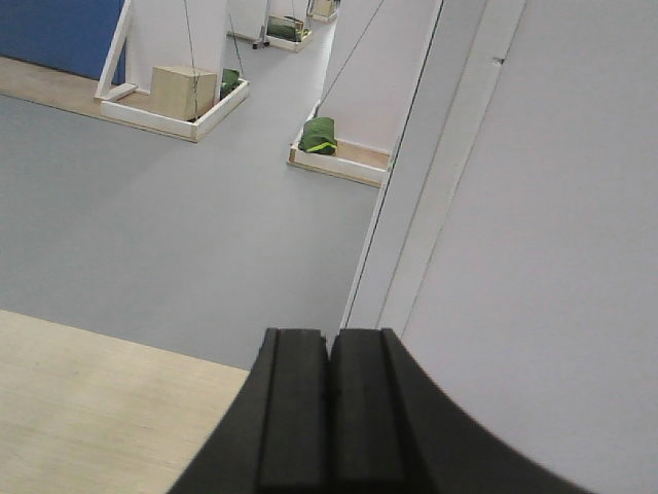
Camera distance of the green bag at (x=318, y=133)?
(1) 1.95 m (2) 2.73 m
-> 2
If you stretched a string from the surface at (x=75, y=240) straight to the surface at (x=426, y=479), how long would it be?
(1) 1.91 m (2) 1.36 m
-> 1
Report the depth value at the post at (x=432, y=153).
(1) 0.75 m (2) 2.01 m (3) 1.22 m (4) 0.46 m
-> 4
Find the depth of the surface at (x=250, y=273).
(1) 7.41 m (2) 3.66 m (3) 1.81 m
-> 3
depth from camera for the surface at (x=75, y=240)
(1) 0.81 m (2) 0.17 m (3) 0.37 m (4) 1.76 m
-> 4
How far does the surface at (x=132, y=175) lie from the point of view of this shot?
(1) 2.25 m (2) 1.41 m
-> 1
I'd like the distance from the camera to the surface at (x=552, y=278).
(1) 0.34 m (2) 0.23 m (3) 0.75 m (4) 0.51 m
-> 4
How far does the camera sit from the surface at (x=120, y=35)?
(1) 1.81 m (2) 1.15 m (3) 2.85 m (4) 4.49 m
-> 3
